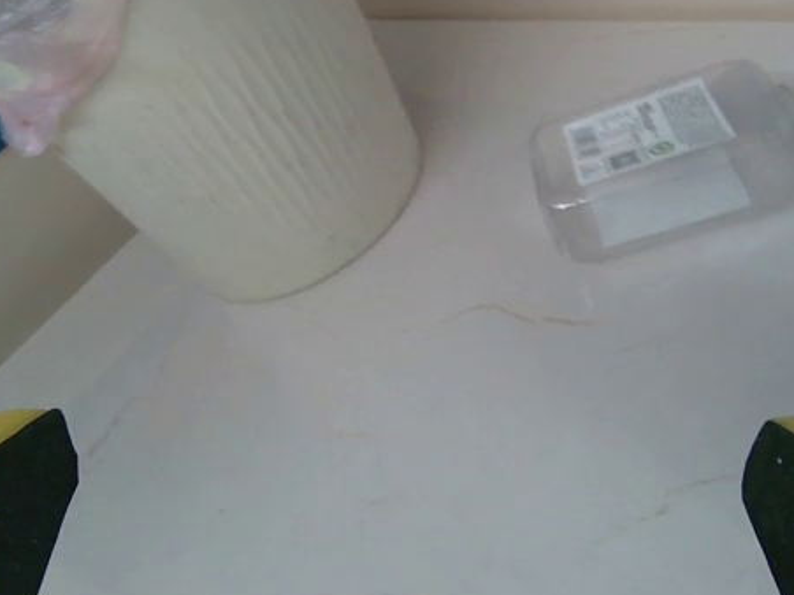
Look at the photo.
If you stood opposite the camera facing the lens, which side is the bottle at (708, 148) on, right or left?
left
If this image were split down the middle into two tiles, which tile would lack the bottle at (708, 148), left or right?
left
